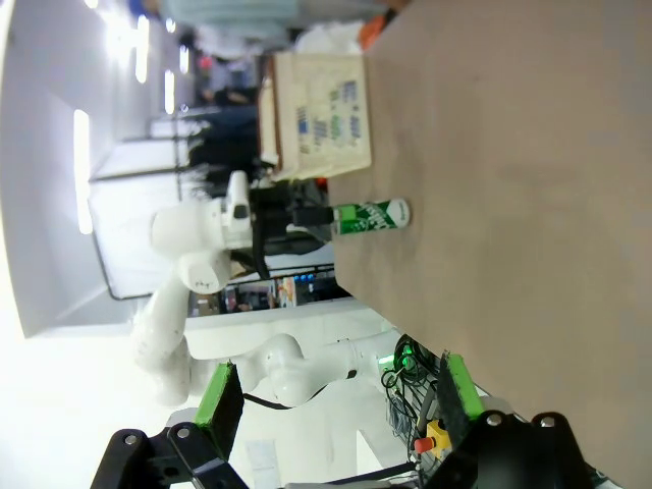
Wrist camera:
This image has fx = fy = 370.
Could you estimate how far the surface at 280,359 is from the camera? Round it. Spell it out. thirty-seven inches
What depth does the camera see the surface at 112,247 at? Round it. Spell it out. eighty-four inches
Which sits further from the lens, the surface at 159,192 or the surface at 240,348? the surface at 159,192
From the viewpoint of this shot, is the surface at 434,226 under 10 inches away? no
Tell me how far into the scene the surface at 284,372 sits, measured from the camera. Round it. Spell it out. thirty-six inches
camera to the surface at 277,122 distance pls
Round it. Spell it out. twenty-eight inches
